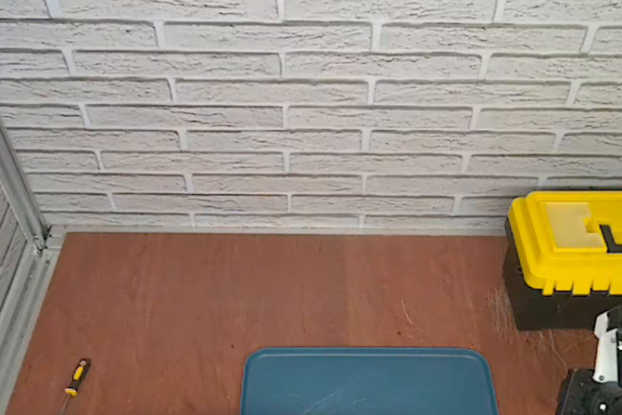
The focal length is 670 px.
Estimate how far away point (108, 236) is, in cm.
123.3
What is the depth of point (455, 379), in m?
1.055
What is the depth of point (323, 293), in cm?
114.4
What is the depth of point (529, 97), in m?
1.054
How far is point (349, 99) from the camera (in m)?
1.056
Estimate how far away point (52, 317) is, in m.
1.115
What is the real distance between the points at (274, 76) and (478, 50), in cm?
30.7
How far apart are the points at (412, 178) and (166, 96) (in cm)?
43.4
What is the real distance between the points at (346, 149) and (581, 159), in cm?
40.2
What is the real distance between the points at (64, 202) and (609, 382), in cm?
95.7
